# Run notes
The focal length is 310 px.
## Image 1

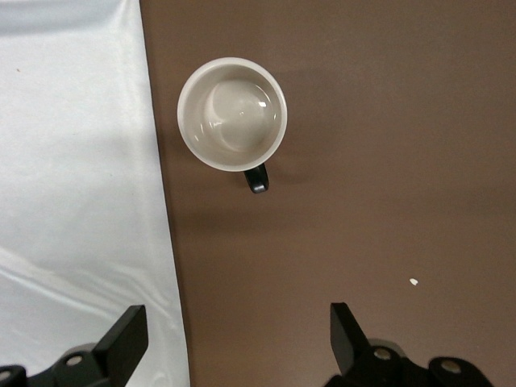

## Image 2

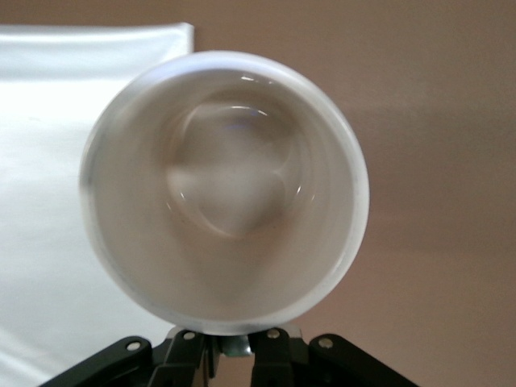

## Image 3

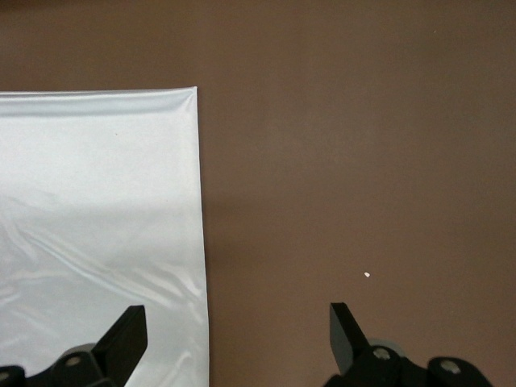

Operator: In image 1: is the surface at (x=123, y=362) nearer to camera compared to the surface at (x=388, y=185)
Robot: Yes
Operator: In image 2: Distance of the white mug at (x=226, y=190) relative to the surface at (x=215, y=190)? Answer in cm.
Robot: 0.7 centimetres
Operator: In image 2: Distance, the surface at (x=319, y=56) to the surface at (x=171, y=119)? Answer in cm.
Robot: 10.8 centimetres
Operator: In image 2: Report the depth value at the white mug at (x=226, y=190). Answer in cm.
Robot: 20.0 centimetres
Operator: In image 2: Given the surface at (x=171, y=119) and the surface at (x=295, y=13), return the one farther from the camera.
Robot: The surface at (x=295, y=13)
